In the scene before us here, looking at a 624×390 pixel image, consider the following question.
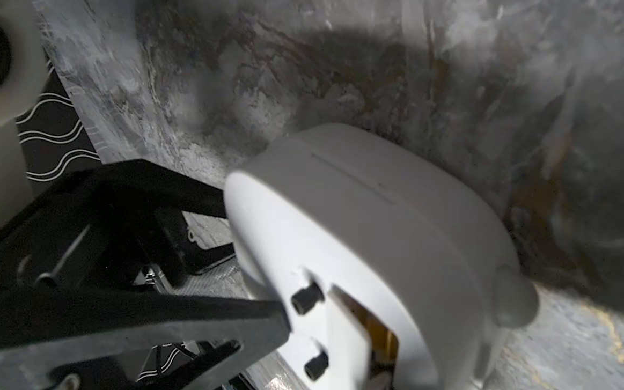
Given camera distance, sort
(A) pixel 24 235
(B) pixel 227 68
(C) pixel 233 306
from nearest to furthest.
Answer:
1. (C) pixel 233 306
2. (A) pixel 24 235
3. (B) pixel 227 68

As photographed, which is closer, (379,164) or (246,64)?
(379,164)

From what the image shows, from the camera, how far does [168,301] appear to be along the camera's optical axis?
0.120m

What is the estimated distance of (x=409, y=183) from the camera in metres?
0.088

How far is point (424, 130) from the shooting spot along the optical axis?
0.096 m

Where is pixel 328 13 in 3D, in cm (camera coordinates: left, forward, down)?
(-0.6, 10.9, -4.9)

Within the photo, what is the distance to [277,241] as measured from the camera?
105mm

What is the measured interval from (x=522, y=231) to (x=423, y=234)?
2.9 centimetres

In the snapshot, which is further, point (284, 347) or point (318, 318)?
point (284, 347)

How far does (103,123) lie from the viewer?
443mm

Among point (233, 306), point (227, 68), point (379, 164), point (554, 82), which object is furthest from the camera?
point (227, 68)

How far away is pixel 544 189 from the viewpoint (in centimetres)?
7.5

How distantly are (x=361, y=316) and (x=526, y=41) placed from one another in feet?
0.222

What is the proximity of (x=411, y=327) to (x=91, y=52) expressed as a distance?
0.374 metres

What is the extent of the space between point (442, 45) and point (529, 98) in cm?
2.4

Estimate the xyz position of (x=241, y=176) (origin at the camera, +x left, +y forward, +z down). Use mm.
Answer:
(18, 106, -4)

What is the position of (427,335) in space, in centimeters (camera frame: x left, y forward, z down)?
(-2.4, 7.0, 2.7)

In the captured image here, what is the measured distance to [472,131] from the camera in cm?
8.4

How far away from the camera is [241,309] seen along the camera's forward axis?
12.0 centimetres

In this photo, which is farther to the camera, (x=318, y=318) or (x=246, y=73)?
(x=246, y=73)

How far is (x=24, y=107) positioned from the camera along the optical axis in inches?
4.92

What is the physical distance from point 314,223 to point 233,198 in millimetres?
42

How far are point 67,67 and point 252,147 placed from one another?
0.393 meters
